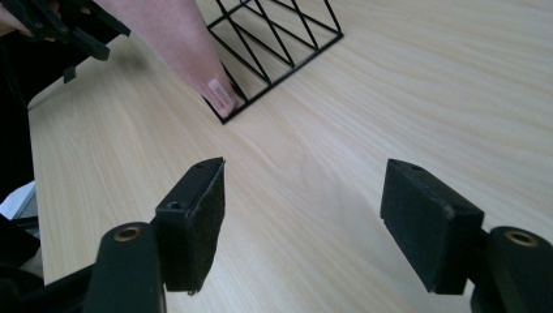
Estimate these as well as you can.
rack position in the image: (281, 39)
